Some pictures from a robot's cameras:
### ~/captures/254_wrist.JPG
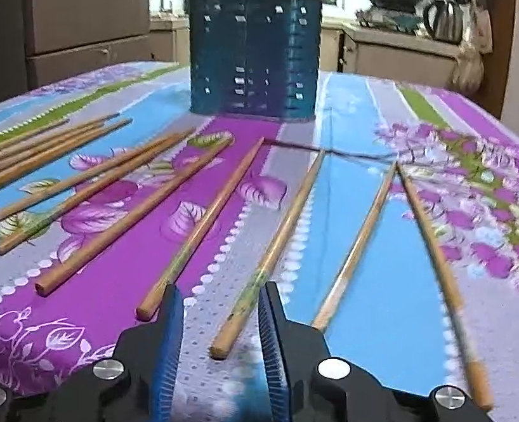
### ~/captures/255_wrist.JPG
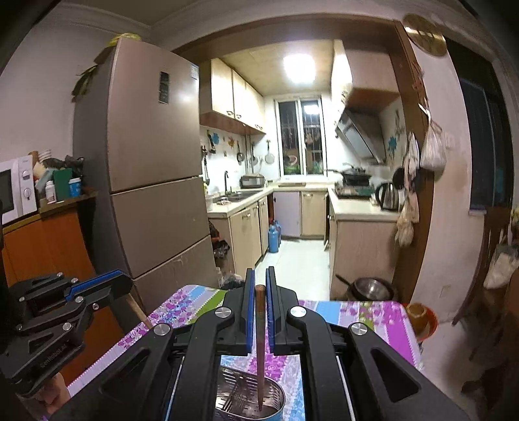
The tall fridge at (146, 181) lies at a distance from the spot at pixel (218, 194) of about 162cm.
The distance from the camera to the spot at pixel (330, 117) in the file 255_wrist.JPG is 274cm.
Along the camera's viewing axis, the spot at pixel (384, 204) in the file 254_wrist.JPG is 26cm out.
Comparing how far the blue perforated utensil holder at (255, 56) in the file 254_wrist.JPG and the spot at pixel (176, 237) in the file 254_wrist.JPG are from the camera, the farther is the blue perforated utensil holder at (255, 56) in the file 254_wrist.JPG.
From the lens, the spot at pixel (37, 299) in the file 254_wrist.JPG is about 15cm away.
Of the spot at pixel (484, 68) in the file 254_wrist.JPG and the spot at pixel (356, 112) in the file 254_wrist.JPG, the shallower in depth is the spot at pixel (356, 112) in the file 254_wrist.JPG.
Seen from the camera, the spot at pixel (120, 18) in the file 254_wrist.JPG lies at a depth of 104cm.
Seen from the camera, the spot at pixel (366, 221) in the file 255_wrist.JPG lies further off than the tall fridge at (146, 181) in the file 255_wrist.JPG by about 51cm.
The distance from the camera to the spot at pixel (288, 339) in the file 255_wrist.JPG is 7cm.
